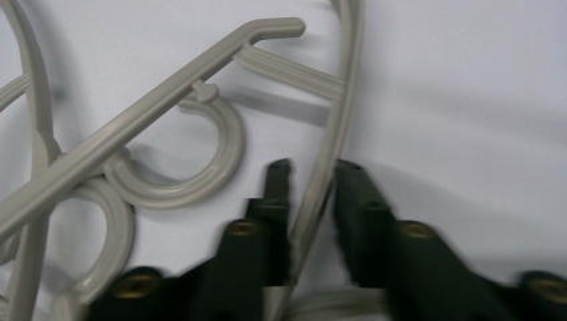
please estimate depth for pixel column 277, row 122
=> 14cm
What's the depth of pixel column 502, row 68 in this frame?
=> 14cm
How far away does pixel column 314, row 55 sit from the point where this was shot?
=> 15cm
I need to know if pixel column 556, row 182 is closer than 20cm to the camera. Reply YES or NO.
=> YES
